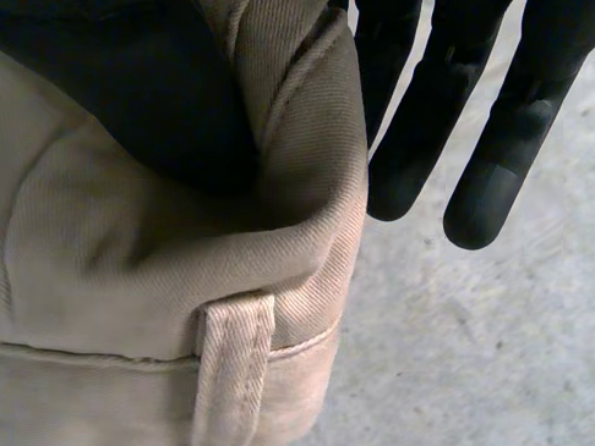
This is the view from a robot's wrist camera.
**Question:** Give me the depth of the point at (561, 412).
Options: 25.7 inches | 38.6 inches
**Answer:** 25.7 inches

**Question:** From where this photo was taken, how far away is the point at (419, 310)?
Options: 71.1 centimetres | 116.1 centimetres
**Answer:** 71.1 centimetres

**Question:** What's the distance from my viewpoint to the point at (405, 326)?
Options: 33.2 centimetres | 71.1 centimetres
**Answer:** 71.1 centimetres

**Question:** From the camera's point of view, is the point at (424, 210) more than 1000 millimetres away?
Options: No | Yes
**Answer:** No

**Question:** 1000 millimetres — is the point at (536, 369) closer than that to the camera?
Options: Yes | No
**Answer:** Yes

